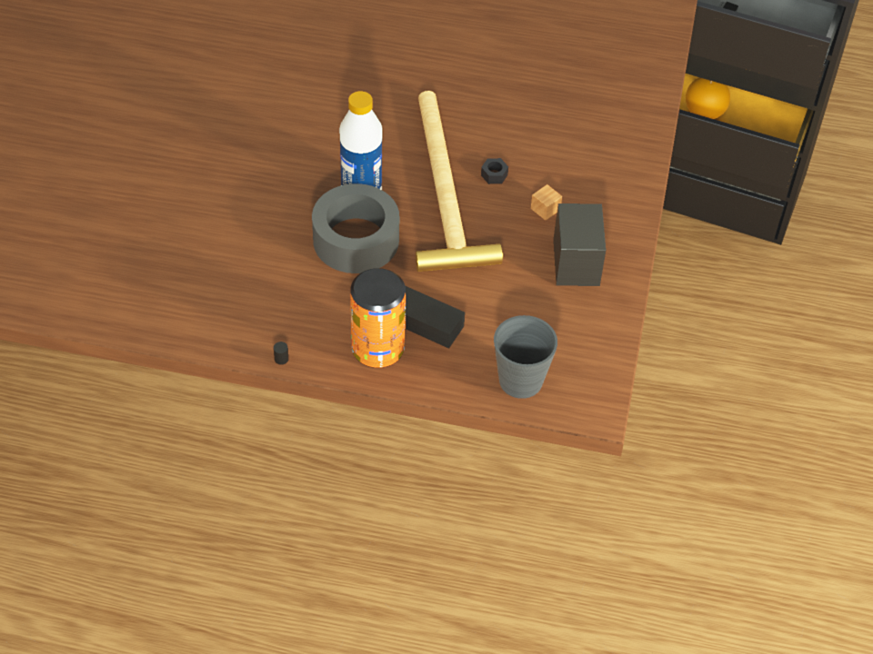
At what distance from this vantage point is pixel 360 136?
211.3 cm

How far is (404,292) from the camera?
6.468 ft

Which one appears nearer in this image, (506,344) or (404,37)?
(506,344)

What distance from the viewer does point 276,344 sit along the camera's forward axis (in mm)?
2038

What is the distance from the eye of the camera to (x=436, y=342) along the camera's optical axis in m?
2.077

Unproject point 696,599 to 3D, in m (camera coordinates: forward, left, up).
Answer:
(2.821, -0.443, -0.466)

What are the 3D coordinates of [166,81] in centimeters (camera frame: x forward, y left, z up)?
(234.5, 38.2, 34.9)

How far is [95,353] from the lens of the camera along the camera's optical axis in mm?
2076

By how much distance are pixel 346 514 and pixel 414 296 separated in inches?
35.77

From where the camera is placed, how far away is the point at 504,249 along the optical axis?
7.130 feet

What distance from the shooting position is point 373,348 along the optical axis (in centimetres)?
201.4

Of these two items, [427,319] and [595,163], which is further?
[595,163]

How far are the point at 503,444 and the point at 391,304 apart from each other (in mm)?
1086

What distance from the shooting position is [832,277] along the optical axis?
3.265 metres

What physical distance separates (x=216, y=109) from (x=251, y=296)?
34.1 centimetres

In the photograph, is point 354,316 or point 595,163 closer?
point 354,316

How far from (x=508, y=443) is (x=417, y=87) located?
87.0cm
